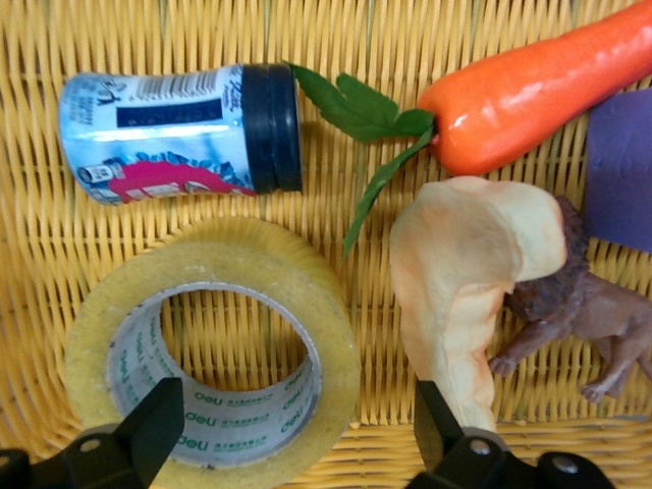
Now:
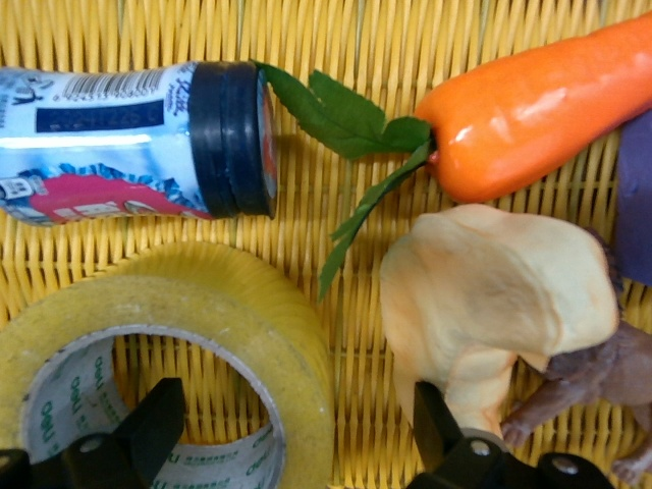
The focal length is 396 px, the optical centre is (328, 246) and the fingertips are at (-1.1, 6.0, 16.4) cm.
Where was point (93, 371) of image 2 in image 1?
[149, 329]
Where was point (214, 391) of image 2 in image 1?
[248, 346]
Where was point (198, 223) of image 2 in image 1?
[232, 201]
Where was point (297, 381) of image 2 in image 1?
[331, 324]
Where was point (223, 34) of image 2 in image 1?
[253, 36]
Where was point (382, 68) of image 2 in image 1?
[389, 63]
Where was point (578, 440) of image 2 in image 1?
[555, 374]
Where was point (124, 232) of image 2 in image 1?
[168, 210]
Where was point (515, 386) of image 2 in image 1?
[503, 333]
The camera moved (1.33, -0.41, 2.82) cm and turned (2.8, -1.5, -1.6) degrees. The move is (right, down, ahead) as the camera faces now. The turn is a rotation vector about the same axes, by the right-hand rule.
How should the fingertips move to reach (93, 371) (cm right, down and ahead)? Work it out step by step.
In image 1: (149, 329)
Lens distortion: small
Corrected for the turn = (149, 329) rotated by (-2.8, 1.5, 1.6) degrees = (157, 343)
Shift in x = 157 - 93 = 64 px
Pixels from centre = 157 - 328 = -171 px
Depth = (focal length * move right - pixels from centre * move ahead) / shift = (396 * 1.33 - (-171) * 2.82) / 64 = (526.68 - (-482.22)) / 64 = 1008.9 / 64 = 15.8 cm
Right of the camera ≈ -9.5 cm
Down from the camera ≈ 5.1 cm
Offset = (right, down, depth) - fingertips = (-9.5, 5.1, 15.8) - (-1.1, 6.0, 16.4) = (-8.4, -0.9, -0.6) cm
If I closed now, would that point be between the fingertips? no
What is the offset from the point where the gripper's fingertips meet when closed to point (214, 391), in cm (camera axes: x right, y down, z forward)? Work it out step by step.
In image 1: (248, 346)
Lens distortion: small
Corrected for the turn = (248, 346) rotated by (-2.8, 1.5, 1.6) degrees = (255, 364)
Shift in x = 255 - 214 = 41 px
Pixels from centre = 255 - 328 = -73 px
Depth = (focal length * move right - pixels from centre * move ahead) / shift = (396 * 1.33 - (-73) * 2.82) / 41 = (526.68 - (-205.86)) / 41 = 732.54 / 41 = 17.9 cm
Right of the camera = (x - centre x) * depth / focal length = (214 - 328) * 17.9 / 396 = -5.2 cm
Down from the camera = (y - centre y) * depth / focal length = (391 - 246) * 17.9 / 396 = 6.6 cm
Offset = (right, down, depth) - fingertips = (-5.2, 6.6, 17.9) - (-1.1, 6.0, 16.4) = (-4.1, 0.6, 1.5) cm
If I closed now, would that point be between the fingertips? maybe
